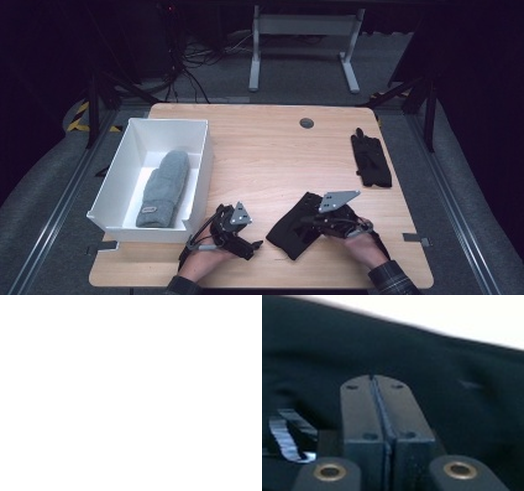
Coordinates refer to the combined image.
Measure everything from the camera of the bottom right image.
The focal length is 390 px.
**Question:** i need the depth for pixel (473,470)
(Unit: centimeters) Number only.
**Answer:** 7.1

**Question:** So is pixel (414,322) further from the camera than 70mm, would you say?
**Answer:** Yes

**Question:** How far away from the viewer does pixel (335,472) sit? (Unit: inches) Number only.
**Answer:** 2.7

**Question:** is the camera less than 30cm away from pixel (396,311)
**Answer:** Yes

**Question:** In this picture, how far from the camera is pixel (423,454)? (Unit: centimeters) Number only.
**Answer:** 7.6

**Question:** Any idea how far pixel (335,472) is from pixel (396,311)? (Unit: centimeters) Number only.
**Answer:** 10.8

